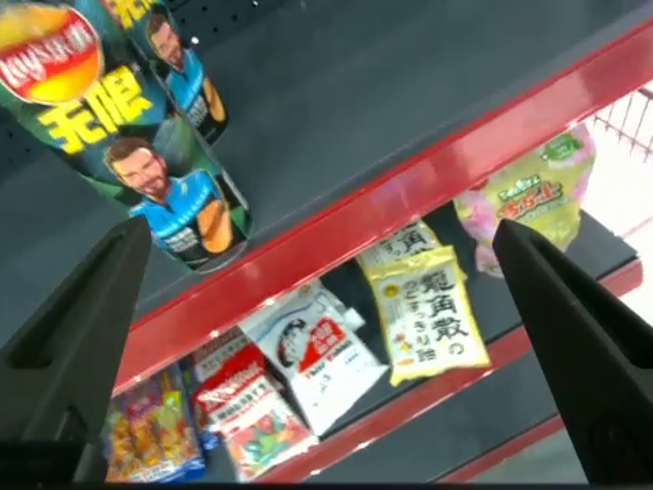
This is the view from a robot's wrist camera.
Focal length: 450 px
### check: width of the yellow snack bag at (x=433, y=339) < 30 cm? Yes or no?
Yes

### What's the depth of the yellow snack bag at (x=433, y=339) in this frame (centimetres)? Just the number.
62.2

